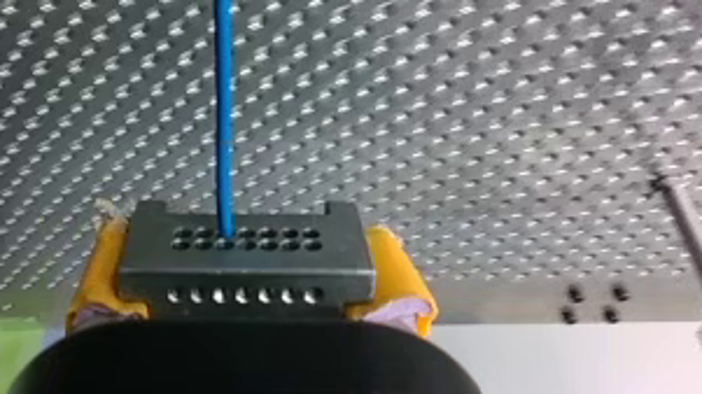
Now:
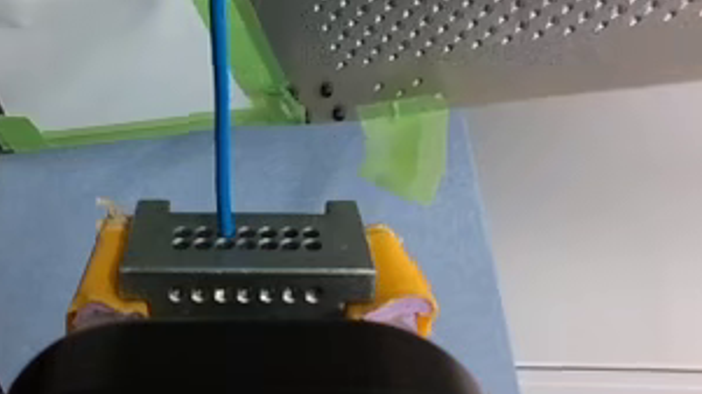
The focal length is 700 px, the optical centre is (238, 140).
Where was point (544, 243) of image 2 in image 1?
out of view
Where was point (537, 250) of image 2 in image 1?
out of view
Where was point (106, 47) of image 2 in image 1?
out of view
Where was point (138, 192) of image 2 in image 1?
out of view
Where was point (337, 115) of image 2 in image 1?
out of view
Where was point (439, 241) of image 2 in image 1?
out of view
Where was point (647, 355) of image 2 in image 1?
out of view
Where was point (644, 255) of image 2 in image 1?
out of view
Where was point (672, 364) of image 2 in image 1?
out of view
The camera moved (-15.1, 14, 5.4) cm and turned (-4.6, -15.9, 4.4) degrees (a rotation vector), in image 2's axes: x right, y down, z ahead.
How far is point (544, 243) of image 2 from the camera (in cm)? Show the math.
Match in image 1: out of view, so can't triangulate
Estimated depth ≈ 83.2 cm
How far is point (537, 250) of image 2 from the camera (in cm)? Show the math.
Match in image 1: out of view, so can't triangulate
Estimated depth ≈ 83.7 cm
